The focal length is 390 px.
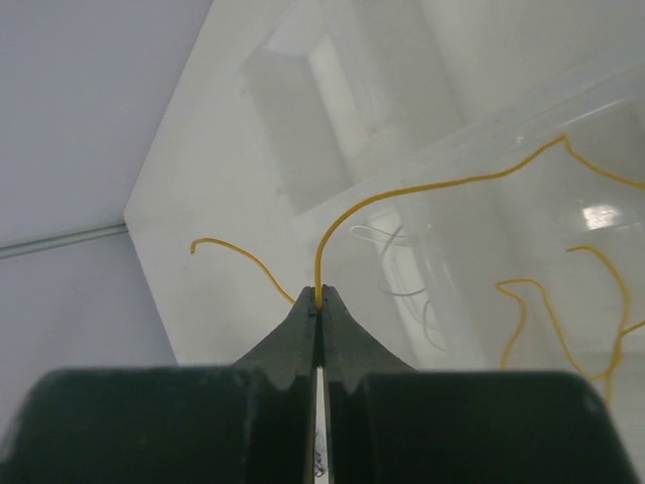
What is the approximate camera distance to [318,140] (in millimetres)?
350

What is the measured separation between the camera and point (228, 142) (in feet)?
1.662

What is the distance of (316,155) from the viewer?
34.5 cm

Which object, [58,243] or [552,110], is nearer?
[552,110]

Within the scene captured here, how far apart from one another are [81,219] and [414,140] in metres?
0.901

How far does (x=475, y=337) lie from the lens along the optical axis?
222 mm

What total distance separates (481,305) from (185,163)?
520mm

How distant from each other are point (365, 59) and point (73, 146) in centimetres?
57.6

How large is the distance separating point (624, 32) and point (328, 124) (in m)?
0.220

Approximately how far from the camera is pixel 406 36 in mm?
247

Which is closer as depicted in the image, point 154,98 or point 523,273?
point 523,273

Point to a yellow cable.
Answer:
(423, 187)

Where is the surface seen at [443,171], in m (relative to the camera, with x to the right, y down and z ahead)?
(0.064, -0.040, 0.209)

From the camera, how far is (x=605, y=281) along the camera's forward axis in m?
0.228

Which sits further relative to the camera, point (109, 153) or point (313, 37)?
point (109, 153)

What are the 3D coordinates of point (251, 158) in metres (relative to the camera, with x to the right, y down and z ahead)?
(-0.088, -0.107, 0.476)

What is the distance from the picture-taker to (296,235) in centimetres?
31.5

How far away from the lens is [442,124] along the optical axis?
252mm
